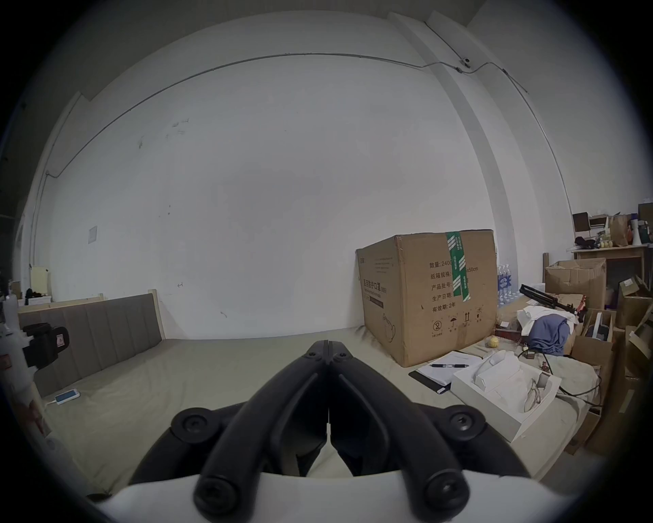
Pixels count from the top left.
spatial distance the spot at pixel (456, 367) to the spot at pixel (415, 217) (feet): 3.6
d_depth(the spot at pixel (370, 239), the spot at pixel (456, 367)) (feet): 2.5
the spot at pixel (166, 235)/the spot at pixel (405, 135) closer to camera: spot at pixel (166, 235)
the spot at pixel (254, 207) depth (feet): 3.9
